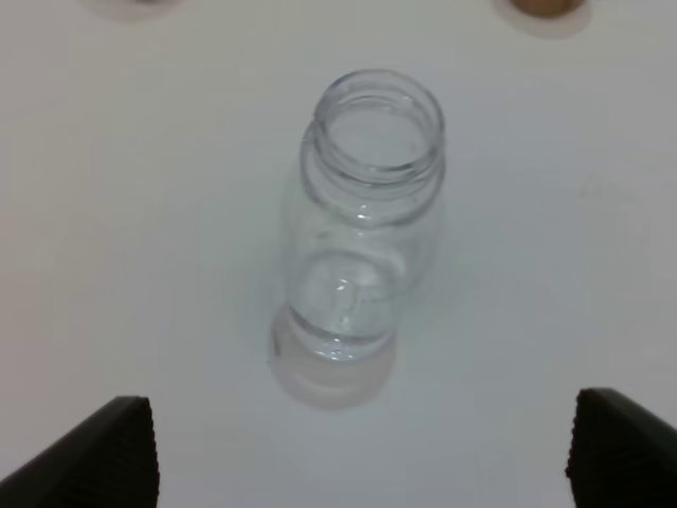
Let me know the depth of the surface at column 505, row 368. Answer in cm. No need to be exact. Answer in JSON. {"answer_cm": 30}
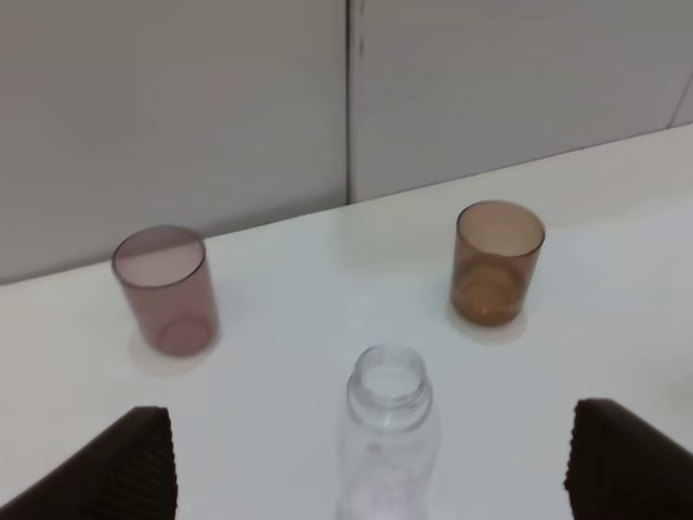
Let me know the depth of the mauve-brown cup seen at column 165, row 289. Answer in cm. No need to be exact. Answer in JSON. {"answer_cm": 47}
